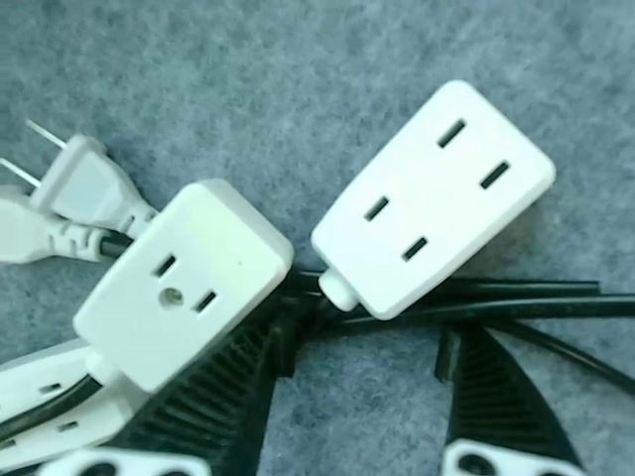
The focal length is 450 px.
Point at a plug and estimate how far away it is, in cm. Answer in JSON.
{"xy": [459, 173], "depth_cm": 11.1}
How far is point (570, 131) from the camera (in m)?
0.137
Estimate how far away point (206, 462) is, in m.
0.078
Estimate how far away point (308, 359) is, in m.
0.169
